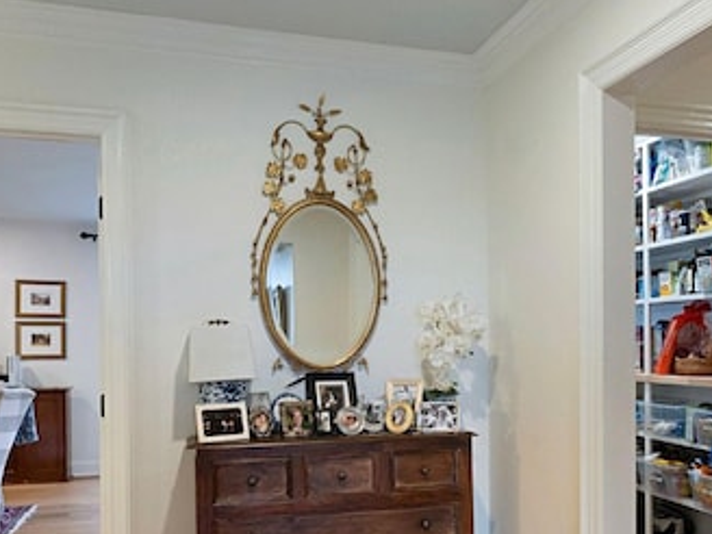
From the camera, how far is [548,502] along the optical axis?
2.37 metres

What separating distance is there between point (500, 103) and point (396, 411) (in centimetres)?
130

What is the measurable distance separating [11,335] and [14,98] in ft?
15.6

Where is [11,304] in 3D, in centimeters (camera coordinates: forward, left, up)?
(674, 317, -38)

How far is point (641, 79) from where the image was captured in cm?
203

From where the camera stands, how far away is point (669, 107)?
2566mm

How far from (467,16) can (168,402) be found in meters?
1.78

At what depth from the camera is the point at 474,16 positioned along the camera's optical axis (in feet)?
8.53

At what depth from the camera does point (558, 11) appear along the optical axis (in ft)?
7.79

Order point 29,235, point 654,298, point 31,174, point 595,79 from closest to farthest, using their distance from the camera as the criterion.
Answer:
point 595,79, point 654,298, point 31,174, point 29,235

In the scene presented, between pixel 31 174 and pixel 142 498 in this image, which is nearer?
pixel 142 498

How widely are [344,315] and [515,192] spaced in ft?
2.72

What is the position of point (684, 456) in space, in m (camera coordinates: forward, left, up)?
(3.68, -1.82, -1.05)

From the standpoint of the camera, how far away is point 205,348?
8.29 ft

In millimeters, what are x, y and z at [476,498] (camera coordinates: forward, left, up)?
(2856, -512, -980)

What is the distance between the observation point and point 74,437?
664 centimetres

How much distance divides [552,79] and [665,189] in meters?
1.83

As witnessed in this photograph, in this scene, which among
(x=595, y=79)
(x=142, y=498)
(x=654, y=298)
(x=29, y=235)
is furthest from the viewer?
(x=29, y=235)

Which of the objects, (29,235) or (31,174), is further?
(29,235)

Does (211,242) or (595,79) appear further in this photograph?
(211,242)

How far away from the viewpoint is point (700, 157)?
3.49m

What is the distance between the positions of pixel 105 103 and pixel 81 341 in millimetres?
4669

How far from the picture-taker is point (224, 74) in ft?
9.12
